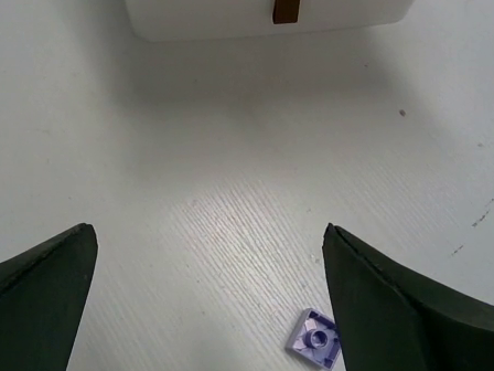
Taking the purple lego at (313, 340) as zero, is the gripper's sideways error toward the camera's right or left?
left
Viewing the camera frame correctly, on which side of the gripper is the purple lego at (313, 340), left or right?
right
